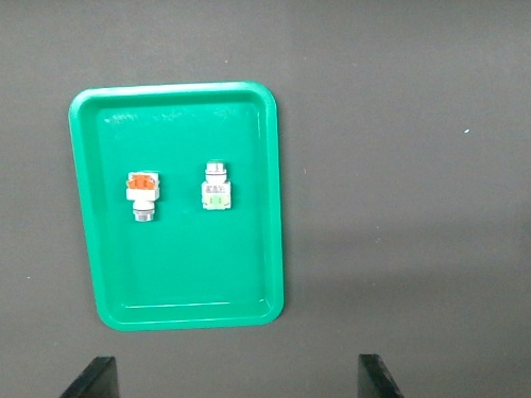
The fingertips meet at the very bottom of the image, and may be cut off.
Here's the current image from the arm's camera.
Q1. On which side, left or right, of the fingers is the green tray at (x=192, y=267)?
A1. left

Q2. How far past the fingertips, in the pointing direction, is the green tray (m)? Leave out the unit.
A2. 0.431

